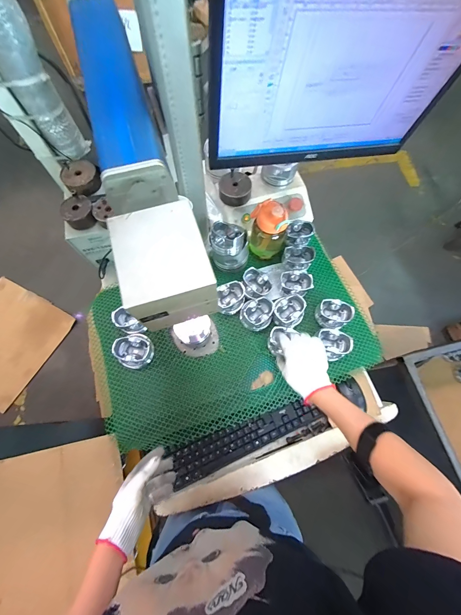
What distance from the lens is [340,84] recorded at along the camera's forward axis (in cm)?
42.4

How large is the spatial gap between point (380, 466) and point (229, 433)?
37.5cm

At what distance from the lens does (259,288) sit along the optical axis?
2.231 feet

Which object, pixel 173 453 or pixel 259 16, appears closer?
pixel 259 16

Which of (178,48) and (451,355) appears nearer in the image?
(178,48)

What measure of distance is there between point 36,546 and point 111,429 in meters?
0.567

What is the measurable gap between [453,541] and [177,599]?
0.884 ft

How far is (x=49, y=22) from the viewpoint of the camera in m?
1.701

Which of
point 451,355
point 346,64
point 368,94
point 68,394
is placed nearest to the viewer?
point 346,64

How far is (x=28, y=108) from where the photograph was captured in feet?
1.889

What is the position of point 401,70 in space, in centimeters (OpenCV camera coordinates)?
(28.0, -39.0, 41.7)

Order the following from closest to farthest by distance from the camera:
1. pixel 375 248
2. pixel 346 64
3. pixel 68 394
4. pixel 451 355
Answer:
pixel 346 64
pixel 451 355
pixel 68 394
pixel 375 248

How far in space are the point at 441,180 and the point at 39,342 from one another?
2.859 meters

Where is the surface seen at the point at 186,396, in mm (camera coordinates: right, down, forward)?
(-103, 206, 590)

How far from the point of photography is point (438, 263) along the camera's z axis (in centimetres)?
155.8

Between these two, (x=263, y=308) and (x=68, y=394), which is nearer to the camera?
(x=263, y=308)

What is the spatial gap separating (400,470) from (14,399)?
153.1 centimetres

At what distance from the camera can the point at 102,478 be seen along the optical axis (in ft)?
2.702

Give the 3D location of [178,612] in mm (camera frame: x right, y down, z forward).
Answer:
(-41, 243, 202)

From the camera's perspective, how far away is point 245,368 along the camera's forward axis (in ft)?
2.004

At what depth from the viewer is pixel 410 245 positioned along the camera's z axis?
166.4 centimetres

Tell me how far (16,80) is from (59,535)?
1180mm

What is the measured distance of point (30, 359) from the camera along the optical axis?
1314 mm
